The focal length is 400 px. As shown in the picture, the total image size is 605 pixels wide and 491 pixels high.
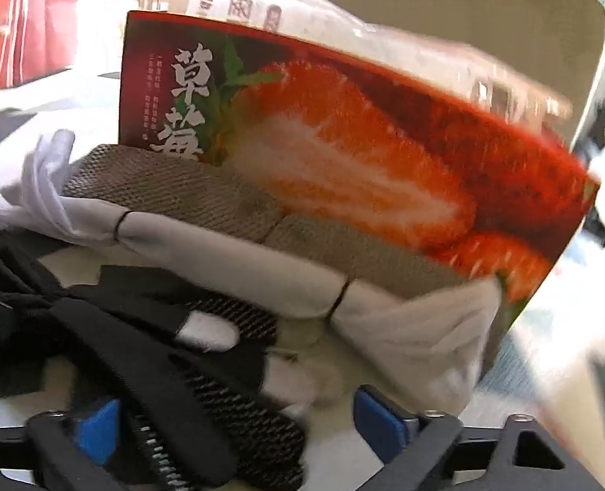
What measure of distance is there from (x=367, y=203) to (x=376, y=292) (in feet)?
0.210

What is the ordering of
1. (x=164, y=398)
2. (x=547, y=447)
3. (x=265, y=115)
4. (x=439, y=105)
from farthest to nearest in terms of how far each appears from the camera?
1. (x=265, y=115)
2. (x=439, y=105)
3. (x=164, y=398)
4. (x=547, y=447)

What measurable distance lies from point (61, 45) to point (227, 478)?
2.192ft

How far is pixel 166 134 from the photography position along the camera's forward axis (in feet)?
0.858

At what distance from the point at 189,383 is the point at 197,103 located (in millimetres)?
176

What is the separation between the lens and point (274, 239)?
0.228 meters

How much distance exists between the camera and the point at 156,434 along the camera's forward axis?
125mm

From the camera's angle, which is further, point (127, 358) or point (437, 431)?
point (127, 358)

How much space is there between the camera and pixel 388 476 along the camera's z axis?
0.065 meters

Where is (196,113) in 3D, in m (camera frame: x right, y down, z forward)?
(-0.065, -0.086, 0.246)

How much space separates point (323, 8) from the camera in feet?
0.753

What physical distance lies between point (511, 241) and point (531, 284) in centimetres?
3.2

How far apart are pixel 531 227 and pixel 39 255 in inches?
11.25

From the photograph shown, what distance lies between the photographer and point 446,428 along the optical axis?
3.29 inches

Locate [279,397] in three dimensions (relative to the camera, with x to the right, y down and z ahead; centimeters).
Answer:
(-0.9, 6.3, 16.1)

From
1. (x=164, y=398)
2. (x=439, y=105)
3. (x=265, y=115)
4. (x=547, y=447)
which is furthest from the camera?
(x=265, y=115)

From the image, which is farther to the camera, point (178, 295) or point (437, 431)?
point (178, 295)

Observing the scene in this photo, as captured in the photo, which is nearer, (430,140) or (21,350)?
(21,350)

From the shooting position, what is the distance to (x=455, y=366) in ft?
0.609

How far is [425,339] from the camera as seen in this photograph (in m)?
0.180

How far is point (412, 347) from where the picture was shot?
0.182 m

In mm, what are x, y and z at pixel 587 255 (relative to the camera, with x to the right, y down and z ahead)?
(402, -2, 467)

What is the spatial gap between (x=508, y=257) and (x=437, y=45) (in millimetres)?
133
